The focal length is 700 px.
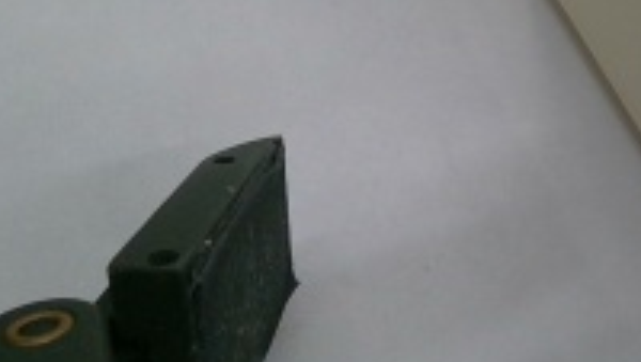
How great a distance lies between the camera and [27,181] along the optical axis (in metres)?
0.134

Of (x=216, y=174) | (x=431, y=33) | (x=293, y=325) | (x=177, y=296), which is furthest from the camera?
(x=431, y=33)

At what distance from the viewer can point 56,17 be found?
151 mm

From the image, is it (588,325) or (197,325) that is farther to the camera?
(588,325)

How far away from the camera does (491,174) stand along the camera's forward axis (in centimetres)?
14.7

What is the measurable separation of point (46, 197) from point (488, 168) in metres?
0.086

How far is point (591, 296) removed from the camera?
0.448 feet

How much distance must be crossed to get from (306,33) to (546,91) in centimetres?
5.8

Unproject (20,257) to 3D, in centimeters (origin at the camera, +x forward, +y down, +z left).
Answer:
(12.7, 1.3, 5.0)

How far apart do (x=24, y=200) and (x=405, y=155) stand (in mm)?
71

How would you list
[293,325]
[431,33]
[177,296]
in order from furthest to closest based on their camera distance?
1. [431,33]
2. [293,325]
3. [177,296]

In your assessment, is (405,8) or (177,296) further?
(405,8)

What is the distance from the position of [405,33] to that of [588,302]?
73 mm

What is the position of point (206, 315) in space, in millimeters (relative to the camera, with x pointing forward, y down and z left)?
(73, 14, 11)

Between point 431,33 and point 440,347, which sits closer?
point 440,347

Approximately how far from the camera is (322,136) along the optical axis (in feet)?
0.480

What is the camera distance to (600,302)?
13.6cm

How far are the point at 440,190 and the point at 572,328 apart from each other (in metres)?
0.039

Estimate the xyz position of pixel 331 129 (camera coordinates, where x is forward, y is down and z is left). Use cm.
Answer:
(14.7, -1.1, -0.3)

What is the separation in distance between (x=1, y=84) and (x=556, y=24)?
0.124m

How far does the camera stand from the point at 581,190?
0.148 meters

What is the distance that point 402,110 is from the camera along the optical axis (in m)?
0.152

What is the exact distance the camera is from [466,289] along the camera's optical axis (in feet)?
0.441
